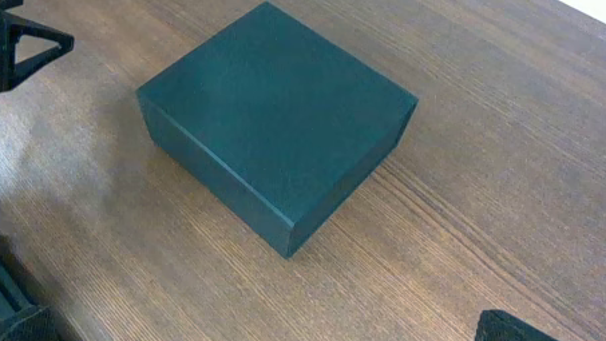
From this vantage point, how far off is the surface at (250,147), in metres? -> About 0.381 m from the camera.
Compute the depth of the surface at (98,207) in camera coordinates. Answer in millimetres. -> Roughly 430 mm.
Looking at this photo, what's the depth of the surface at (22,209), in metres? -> Approximately 0.422 m.
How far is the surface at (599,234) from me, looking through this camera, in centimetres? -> Around 46.4 cm.
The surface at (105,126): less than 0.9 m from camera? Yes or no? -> yes
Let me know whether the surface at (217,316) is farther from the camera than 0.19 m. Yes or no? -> yes
